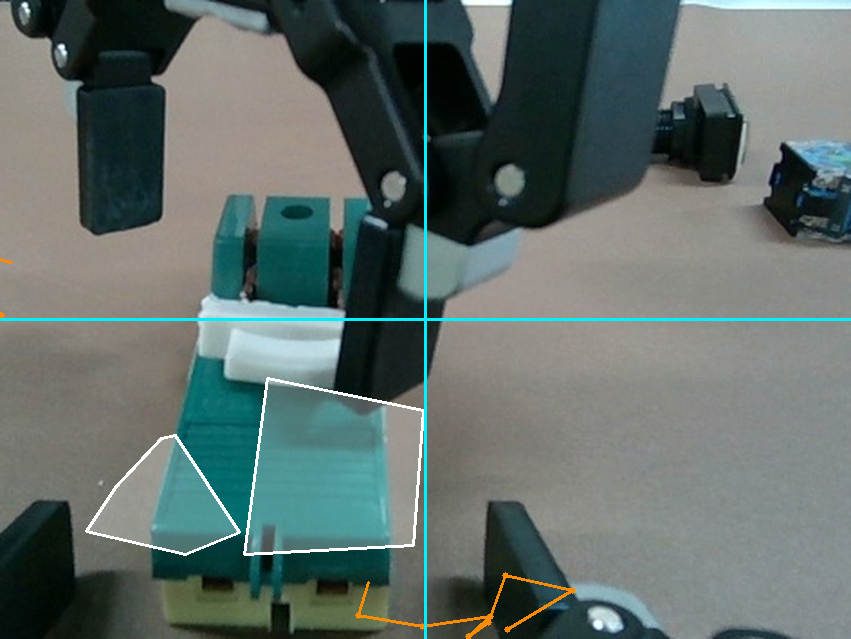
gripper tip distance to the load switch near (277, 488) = 4.3 cm
